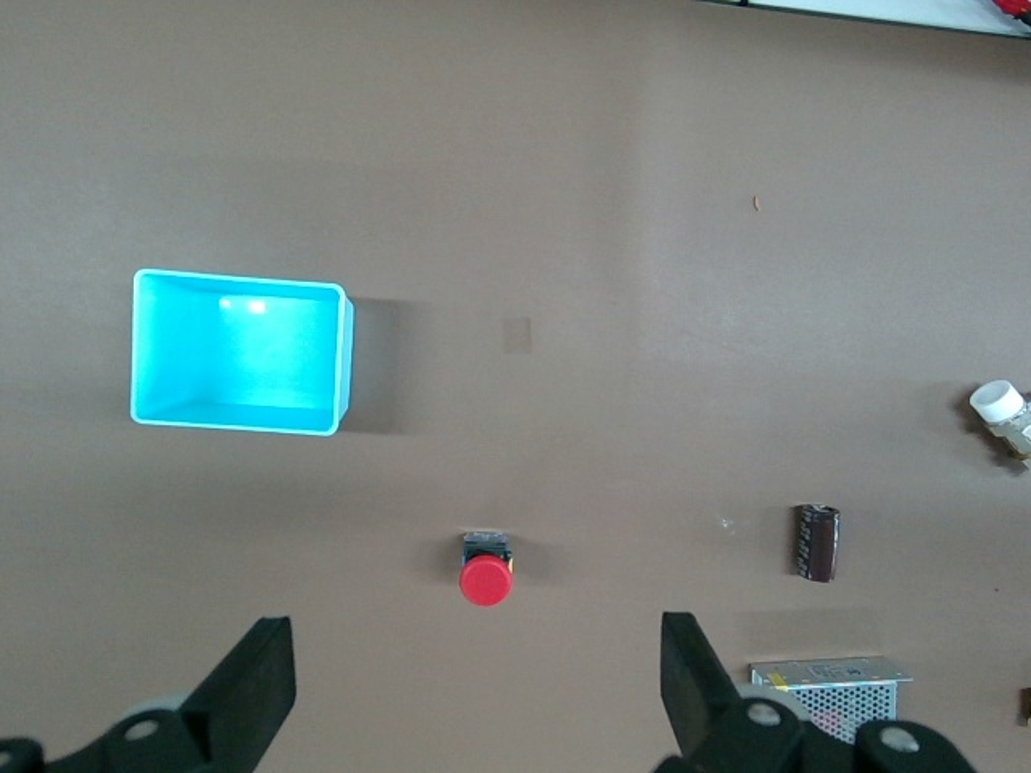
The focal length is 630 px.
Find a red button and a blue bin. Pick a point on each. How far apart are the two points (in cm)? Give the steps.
Red button: at (485, 580), depth ~ 46.0 cm
Blue bin: at (234, 353), depth ~ 50.3 cm
Gap across the image ~ 26.7 cm
Depth gap = 50.3 - 46.0 = 4.3 cm
Distance = sqrt(gap across the image**2 + depth gap**2) = sqrt(26.7**2 + 4.3**2) = 27.0 cm
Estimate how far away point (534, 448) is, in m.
0.530
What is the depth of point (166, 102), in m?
0.481
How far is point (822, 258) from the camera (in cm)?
53.2
